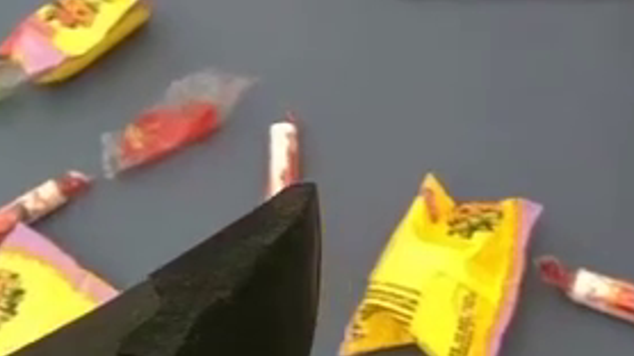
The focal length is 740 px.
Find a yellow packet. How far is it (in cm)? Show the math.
Pixel: (441, 284)
Edges: (377, 261), (517, 303)
Size in the image = sqrt((517 - 377)**2 + (303 - 261)**2) = 146 px
Real size ~ 5.1 cm
Distance from the camera = focal length * real size / size in the image = 740 * 5.1 / 146 = 25.8 cm
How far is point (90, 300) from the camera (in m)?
0.285
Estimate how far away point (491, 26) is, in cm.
37.9
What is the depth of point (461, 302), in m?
0.256
